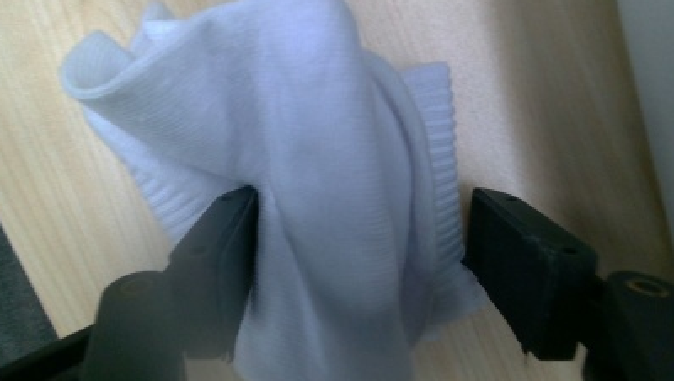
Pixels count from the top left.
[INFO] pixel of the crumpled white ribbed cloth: (x=312, y=159)
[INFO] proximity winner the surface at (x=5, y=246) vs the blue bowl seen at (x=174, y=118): no blue bowl in view
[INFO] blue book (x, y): not in view
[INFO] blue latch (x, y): not visible
